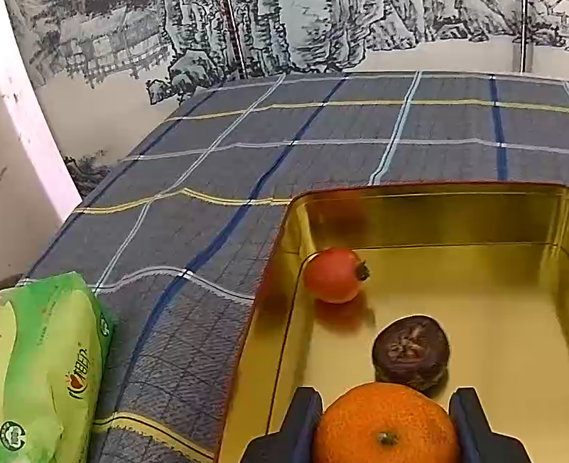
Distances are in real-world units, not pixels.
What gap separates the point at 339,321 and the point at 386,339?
48 millimetres

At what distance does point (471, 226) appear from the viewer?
10.09 inches

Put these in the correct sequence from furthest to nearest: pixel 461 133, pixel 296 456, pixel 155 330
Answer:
pixel 461 133 > pixel 155 330 > pixel 296 456

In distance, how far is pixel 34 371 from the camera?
0.197 metres

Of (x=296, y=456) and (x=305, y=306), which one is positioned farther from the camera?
(x=305, y=306)

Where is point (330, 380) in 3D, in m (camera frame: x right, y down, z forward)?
(0.022, 0.075, 0.213)

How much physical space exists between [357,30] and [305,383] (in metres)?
0.638

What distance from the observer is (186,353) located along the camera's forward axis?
0.742ft

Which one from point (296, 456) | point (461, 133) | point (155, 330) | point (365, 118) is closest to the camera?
point (296, 456)

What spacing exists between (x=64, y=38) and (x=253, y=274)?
0.775 meters

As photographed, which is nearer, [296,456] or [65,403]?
[296,456]

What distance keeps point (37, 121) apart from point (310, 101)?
0.713 m

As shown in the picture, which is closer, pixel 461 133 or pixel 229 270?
pixel 229 270

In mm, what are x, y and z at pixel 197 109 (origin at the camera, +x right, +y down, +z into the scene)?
(-135, -182, 629)

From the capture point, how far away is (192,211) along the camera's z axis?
37.9 cm

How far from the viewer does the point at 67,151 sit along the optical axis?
93.4 centimetres

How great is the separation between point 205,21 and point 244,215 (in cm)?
52.3

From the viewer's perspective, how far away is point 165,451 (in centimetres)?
17.8

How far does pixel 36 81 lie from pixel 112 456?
923 millimetres

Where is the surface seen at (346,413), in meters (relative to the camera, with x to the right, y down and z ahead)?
(0.014, 0.043, 0.097)

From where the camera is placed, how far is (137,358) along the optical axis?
0.225m

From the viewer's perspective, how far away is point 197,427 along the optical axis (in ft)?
0.640

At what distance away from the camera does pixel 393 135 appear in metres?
0.422
